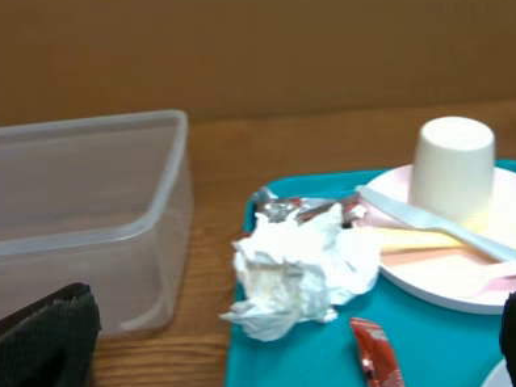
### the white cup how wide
Probably around 61 millimetres.

